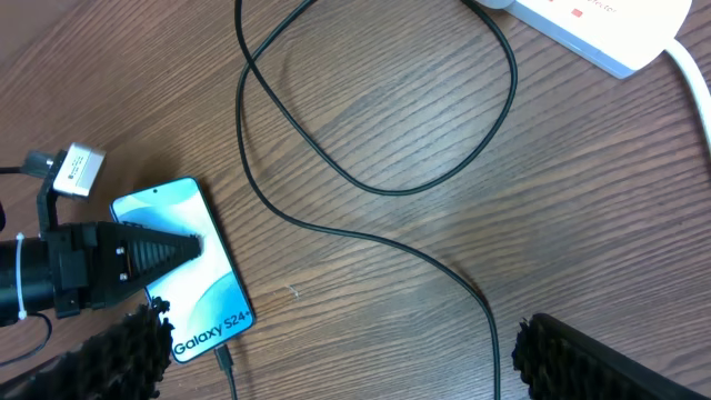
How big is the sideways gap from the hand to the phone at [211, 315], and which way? left: 13.6 centimetres
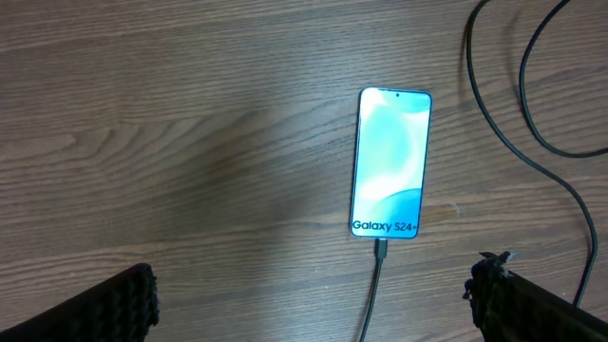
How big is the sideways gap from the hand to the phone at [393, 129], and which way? right: 9.3 centimetres
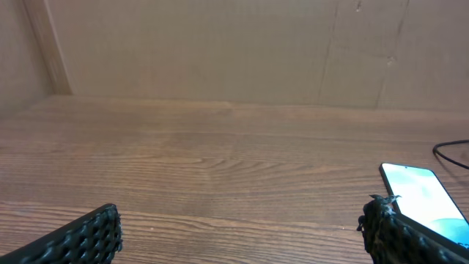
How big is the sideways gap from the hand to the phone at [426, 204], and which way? right: 25.4 centimetres
